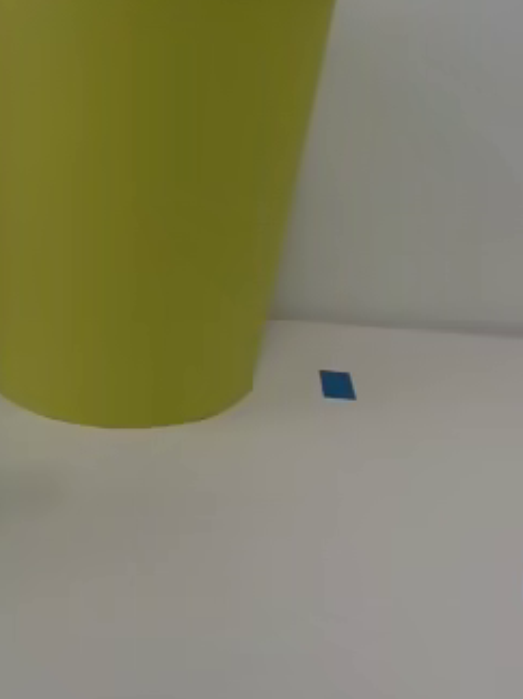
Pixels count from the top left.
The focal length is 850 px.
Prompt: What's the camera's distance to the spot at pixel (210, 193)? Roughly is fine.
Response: I'd say 39 centimetres.

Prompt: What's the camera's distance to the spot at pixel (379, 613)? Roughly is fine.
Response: I'd say 33 centimetres.

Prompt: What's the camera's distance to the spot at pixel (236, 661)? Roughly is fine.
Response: I'd say 30 centimetres.

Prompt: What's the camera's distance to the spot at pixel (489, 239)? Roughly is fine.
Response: I'd say 61 centimetres.

